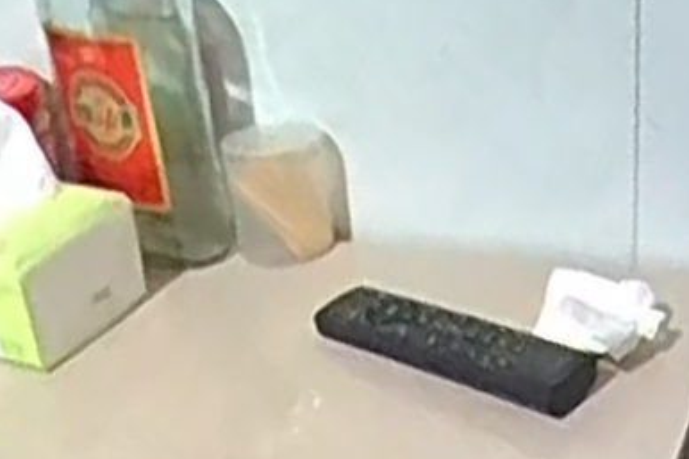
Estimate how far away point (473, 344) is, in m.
0.641
